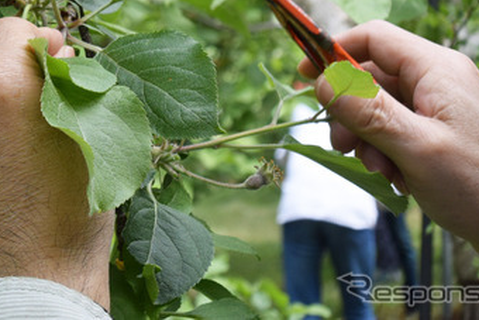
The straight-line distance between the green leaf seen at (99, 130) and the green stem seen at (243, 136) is 0.087 m.
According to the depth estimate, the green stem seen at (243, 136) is 0.495 m from the camera.
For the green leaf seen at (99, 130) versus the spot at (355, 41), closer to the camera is the green leaf seen at (99, 130).
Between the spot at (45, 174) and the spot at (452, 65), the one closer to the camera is the spot at (45, 174).
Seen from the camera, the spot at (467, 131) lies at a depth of 0.566 m.
